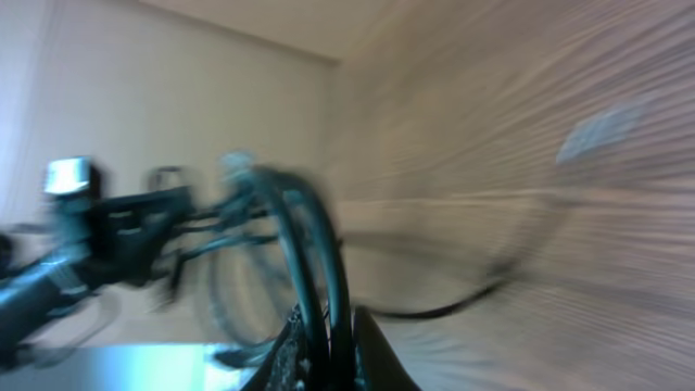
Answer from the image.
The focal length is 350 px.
(1) is the point at (668, 160) behind the point at (216, 266) depth-wise
Format: JSON
Solution: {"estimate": false}
(2) Is the point at (670, 361) more than 150 mm from where the picture was taken? Format: JSON
Solution: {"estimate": true}
(3) Please estimate how far the point at (130, 341) lies from the point at (670, 361). Give it in mm. Roughly is fine. Format: JSON
Solution: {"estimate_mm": 920}
(4) farther from camera: the point at (130, 341) or the point at (624, 196)? Format: JSON
Solution: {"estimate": "point at (130, 341)"}
(5) How far away does the point at (678, 155) sit from the point where this was shot? Give it in mm. Roughly is fine. Format: JSON
Solution: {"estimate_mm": 217}
(6) what depth is the point at (647, 93) at
Give it in mm. Roughly is fine. Format: JSON
Solution: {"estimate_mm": 236}
(7) Now find how far the point at (624, 196) is from the point at (647, 93). Give it in mm. Roughly is fine. Format: JSON
Solution: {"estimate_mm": 70}
